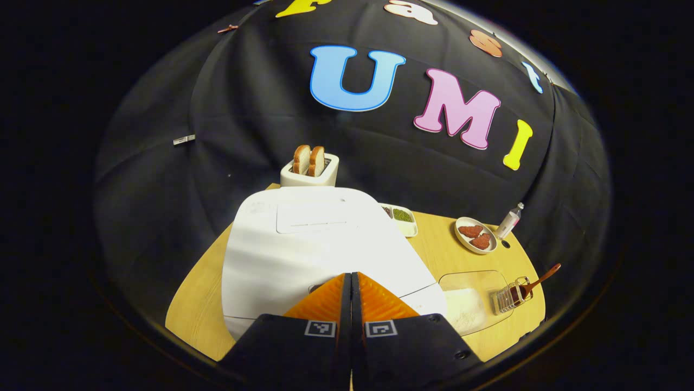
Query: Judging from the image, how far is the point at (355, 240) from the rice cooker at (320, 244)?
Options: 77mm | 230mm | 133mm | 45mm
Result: 45mm
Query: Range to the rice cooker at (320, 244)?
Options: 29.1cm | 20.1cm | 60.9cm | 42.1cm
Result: 20.1cm
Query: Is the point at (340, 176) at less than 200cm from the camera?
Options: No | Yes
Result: Yes
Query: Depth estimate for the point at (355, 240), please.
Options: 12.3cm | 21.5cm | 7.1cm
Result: 21.5cm
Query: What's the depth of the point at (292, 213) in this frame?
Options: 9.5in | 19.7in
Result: 9.5in
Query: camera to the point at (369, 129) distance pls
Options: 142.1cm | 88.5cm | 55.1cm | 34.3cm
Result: 55.1cm
